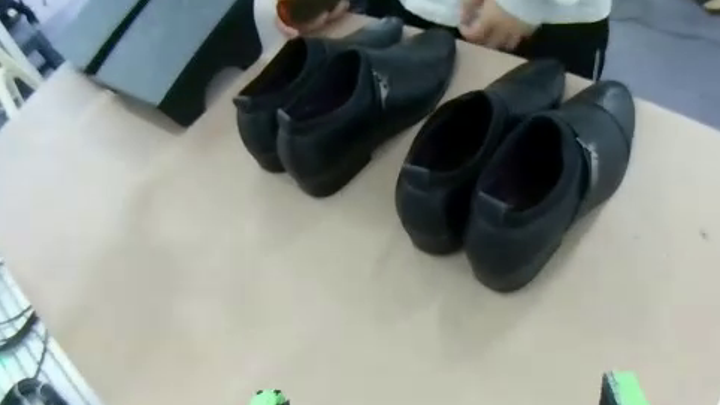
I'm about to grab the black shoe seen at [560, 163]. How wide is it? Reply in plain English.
Somewhere near 9.5 centimetres.
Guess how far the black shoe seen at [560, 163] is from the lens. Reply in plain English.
The depth is 44.7 centimetres.
